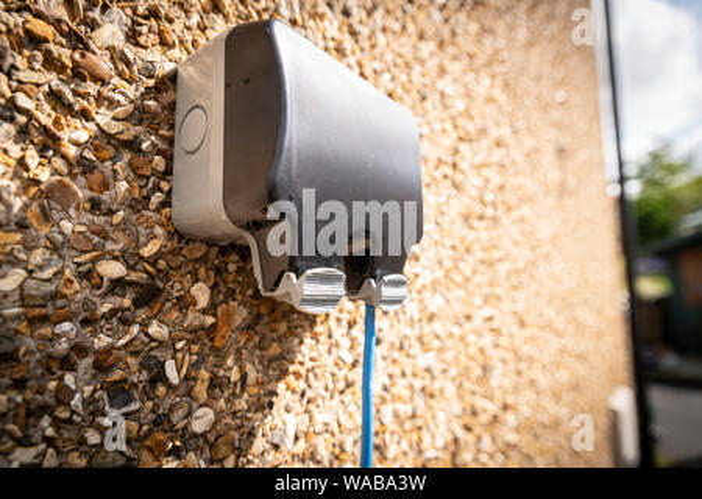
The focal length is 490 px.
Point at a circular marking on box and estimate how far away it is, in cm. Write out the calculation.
Position in the image: (194, 130)
Endpoints: (189, 153), (198, 106)
Apparent size = √((198 − 189)² + (153 − 106)²) = 48 px
True size ≈ 2.3 cm
Distance = focal length × true size / apparent size = 490 × 2.3 / 48 = 23.5 cm
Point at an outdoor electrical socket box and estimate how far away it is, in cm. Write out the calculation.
Position in the image: (298, 167)
Endpoints: (208, 46), (398, 304)
Apparent size = √((398 − 208)² + (304 − 46)²) = 320 px
True size ≈ 14.8 cm
Distance = focal length × true size / apparent size = 490 × 14.8 / 320 = 22.7 cm
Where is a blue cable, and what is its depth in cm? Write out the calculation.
Position in the image: (367, 389)
Endpoints: (365, 467), (370, 304)
Apparent size = √((370 − 365)² + (467 − 304)²) = 163 px
True size ≈ 9.7 cm
Distance = focal length × true size / apparent size = 490 × 9.7 / 163 = 29.2 cm
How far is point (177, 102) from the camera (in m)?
0.26
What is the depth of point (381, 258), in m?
0.27
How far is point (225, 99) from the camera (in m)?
0.22
